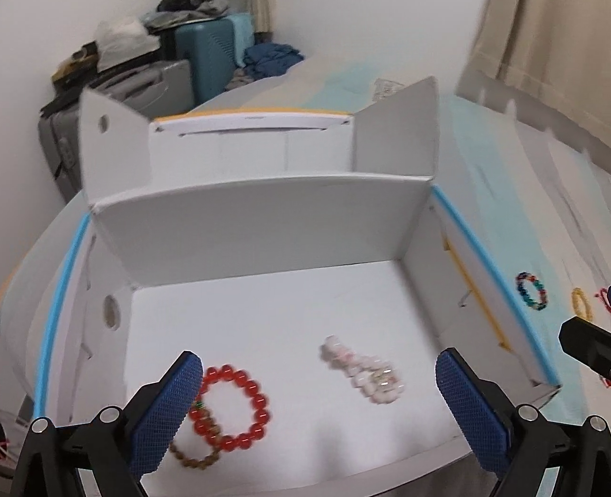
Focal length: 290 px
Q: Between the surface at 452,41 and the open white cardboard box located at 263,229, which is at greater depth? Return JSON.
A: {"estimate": "surface at 452,41"}
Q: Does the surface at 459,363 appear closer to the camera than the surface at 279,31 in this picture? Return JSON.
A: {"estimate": true}
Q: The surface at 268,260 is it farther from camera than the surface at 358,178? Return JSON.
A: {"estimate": true}
